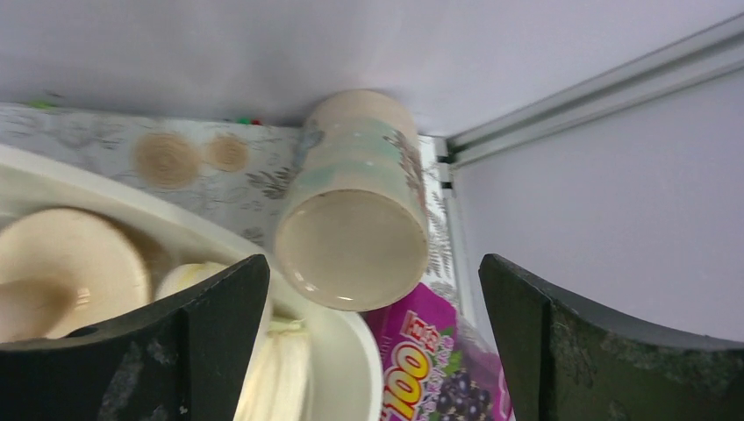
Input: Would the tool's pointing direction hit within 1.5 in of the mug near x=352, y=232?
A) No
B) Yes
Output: B
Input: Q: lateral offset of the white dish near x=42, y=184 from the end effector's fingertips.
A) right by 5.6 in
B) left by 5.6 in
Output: B
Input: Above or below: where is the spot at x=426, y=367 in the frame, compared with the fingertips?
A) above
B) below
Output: B
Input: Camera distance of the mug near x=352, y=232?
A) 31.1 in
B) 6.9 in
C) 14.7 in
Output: B
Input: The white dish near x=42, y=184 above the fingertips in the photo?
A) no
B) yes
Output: B
